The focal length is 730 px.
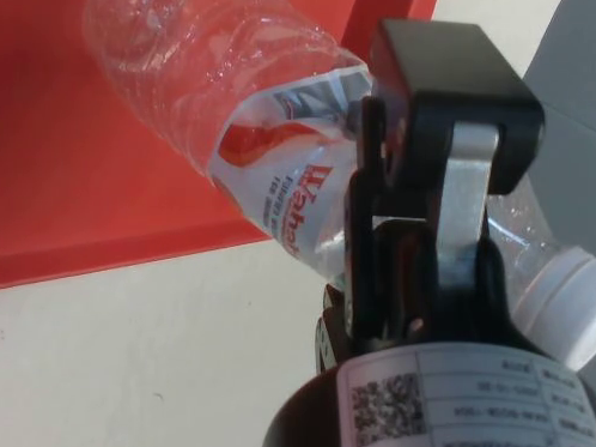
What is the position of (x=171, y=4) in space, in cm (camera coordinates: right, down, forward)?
(-4.2, -7.3, 24.6)

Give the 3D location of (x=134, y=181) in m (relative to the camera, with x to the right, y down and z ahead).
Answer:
(-0.083, -0.021, 0.368)

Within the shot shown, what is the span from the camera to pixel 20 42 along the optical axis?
290mm

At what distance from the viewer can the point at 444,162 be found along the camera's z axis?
0.464 feet

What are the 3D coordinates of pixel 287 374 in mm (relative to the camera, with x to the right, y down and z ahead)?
(-8, 124, 596)

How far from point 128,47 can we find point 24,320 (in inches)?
7.34

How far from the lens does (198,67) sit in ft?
0.745

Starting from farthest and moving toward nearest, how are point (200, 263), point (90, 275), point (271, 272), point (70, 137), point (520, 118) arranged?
point (271, 272) > point (200, 263) > point (90, 275) > point (70, 137) > point (520, 118)

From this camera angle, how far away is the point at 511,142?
14.0 cm

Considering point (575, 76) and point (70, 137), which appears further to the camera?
point (575, 76)

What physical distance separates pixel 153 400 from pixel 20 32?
11.26 inches

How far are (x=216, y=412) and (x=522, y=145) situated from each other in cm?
46.0

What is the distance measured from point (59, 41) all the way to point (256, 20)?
0.113 meters

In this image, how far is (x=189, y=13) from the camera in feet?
0.786

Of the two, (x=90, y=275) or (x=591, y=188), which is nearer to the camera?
(x=90, y=275)

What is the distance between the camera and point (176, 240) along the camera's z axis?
404 millimetres

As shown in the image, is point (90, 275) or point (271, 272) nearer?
point (90, 275)

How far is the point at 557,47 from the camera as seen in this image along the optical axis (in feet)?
3.463

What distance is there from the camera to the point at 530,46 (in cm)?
54.1

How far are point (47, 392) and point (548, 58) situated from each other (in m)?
0.885

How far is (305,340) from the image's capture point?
58.2cm

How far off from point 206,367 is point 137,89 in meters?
0.297

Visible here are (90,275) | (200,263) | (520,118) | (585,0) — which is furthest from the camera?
(585,0)
